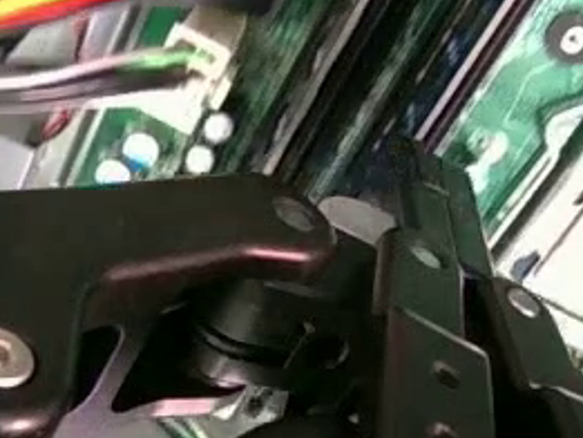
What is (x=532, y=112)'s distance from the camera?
0.19m

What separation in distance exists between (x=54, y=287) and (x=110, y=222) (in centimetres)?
1.5

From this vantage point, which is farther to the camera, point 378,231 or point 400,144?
point 400,144

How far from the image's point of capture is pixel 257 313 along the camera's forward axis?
0.11 m

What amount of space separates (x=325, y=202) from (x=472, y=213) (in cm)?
2.9

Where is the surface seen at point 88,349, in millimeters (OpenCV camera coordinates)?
(-23, 15, 101)

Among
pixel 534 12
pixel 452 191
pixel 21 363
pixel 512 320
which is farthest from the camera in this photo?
pixel 534 12

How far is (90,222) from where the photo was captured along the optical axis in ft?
0.32

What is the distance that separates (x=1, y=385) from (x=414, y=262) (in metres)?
0.07

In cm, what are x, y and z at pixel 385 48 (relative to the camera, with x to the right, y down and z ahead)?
(2.0, -3.5, 18.3)

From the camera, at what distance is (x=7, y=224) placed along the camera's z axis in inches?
3.62

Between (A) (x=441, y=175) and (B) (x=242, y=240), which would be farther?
(A) (x=441, y=175)

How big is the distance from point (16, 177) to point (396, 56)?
0.10 m

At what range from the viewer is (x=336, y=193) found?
0.658 ft

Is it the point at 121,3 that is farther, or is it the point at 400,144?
the point at 400,144

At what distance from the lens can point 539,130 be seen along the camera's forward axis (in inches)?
7.59

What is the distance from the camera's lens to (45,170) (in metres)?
0.22

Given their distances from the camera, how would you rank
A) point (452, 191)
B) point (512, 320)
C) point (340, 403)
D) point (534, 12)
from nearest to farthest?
point (340, 403), point (512, 320), point (452, 191), point (534, 12)

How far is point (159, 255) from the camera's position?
3.90 inches

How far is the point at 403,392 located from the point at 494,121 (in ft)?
0.39

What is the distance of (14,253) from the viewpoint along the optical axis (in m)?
0.09

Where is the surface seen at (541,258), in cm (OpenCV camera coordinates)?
(5.8, 0.9, 20.3)

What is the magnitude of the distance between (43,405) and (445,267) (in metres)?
0.07
